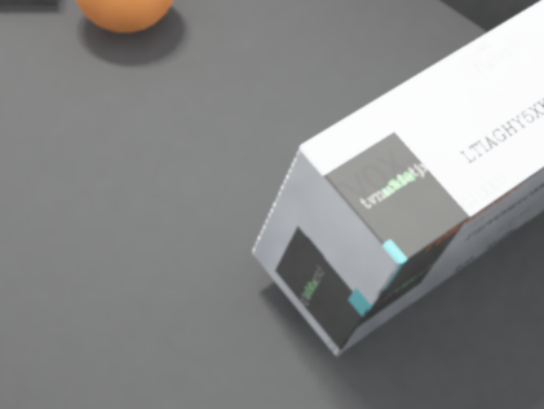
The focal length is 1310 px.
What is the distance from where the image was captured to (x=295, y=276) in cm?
56.3

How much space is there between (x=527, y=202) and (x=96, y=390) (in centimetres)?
20.5

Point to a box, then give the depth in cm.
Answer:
(447, 166), 52.0 cm

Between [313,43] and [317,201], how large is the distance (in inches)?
8.39

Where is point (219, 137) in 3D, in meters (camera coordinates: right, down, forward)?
(-0.027, -0.034, 0.661)

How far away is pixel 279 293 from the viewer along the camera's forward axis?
59.3cm

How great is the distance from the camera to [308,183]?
51.7cm

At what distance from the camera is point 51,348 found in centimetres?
56.9

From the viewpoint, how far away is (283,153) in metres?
0.655

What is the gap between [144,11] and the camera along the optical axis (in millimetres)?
685

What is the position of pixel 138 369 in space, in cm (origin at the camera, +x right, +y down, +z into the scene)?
(-5.7, 7.1, 56.2)

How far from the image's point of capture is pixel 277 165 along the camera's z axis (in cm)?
64.9

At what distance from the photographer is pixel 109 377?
0.559m
